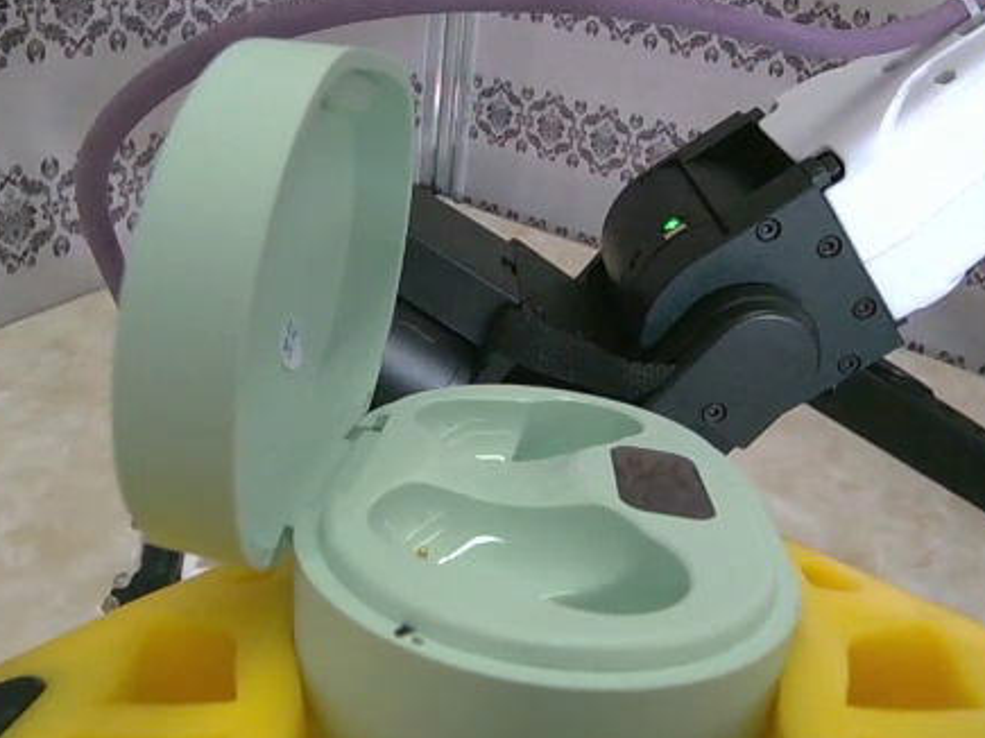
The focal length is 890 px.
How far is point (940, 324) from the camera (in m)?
0.77
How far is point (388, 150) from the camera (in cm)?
9.5
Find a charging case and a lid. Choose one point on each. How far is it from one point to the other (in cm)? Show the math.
Charging case: pixel (526, 678), depth: about 5.5 cm
Lid: pixel (268, 245), depth: about 5.8 cm
Gap across the image: about 3.2 cm
Depth gap = 5.8 - 5.5 = 0.3 cm
Total distance = sqrt(gap across the image^2 + depth gap^2) = sqrt(3.2^2 + 0.3^2) = 3.2 cm
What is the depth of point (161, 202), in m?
0.06
